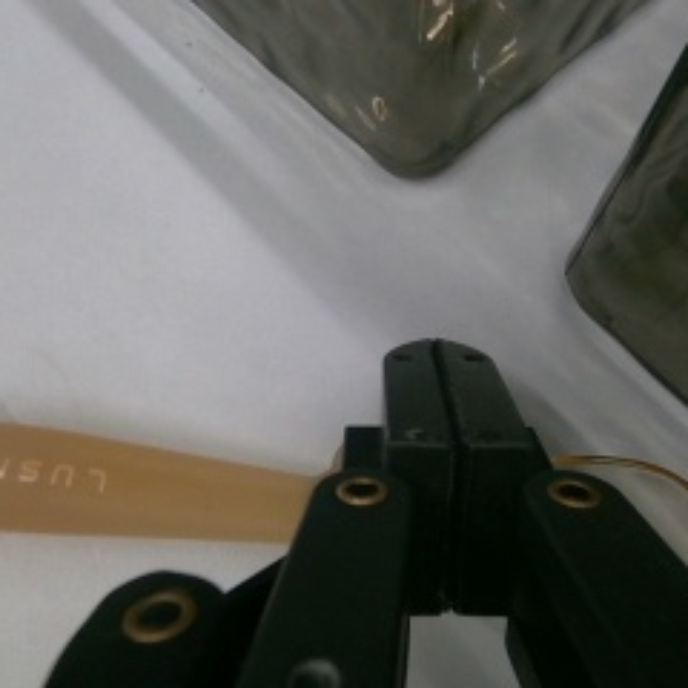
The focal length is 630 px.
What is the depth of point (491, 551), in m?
0.073
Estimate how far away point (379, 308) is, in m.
0.122
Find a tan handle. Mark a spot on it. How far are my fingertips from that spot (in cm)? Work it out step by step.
Where the fingertips would meet: pixel (418, 380), depth ≈ 11.2 cm
Tan handle: pixel (107, 480), depth ≈ 9.8 cm
Forward = object depth - fingertip depth = 9.8 - 11.2 = -1.4 cm
Right of the fingertips ≈ -5.0 cm
Down from the fingertips ≈ 1.5 cm
Distance = √(forward² + right² + down²) = √((-1.4)² + (-5.0)² + 1.5²) = 5.4 cm
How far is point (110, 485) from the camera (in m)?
0.098
